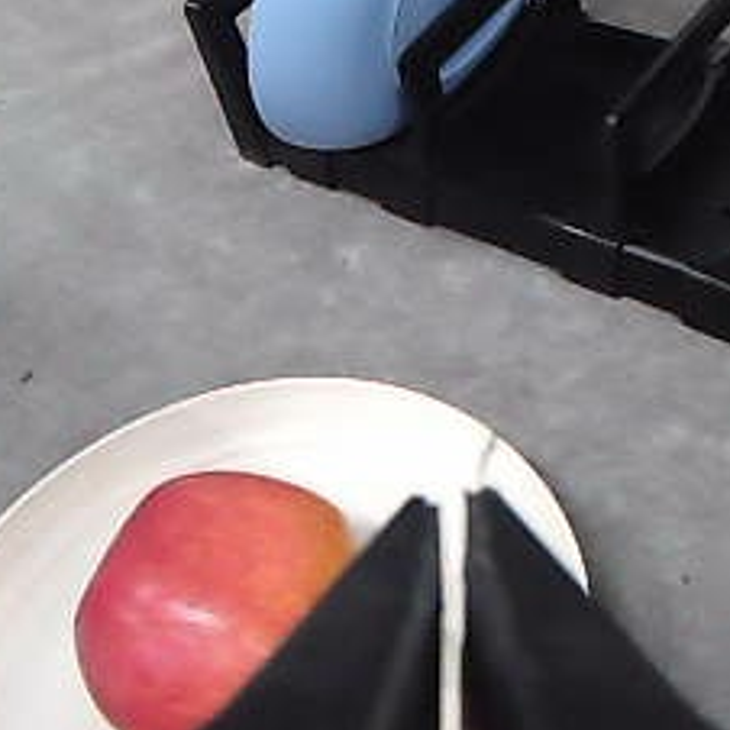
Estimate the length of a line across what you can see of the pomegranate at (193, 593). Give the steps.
Physical size ≈ 7.3 cm
Opposite edges: (98, 703), (287, 486)
Size in pixels = sqrt((287 - 98)^2 + (703 - 486)^2) = 288 px
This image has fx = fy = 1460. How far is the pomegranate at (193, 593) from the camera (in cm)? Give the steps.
Depth = focal length * physical size / size in pixels = 1460 * 7.3 / 288 = 37.0 cm
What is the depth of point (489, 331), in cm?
50.6
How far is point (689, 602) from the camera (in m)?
0.415
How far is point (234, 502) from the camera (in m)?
0.396
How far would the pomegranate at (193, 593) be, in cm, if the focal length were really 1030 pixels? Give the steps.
Depth = focal length * physical size / size in pixels = 1030 * 7.3 / 288 = 26.1 cm
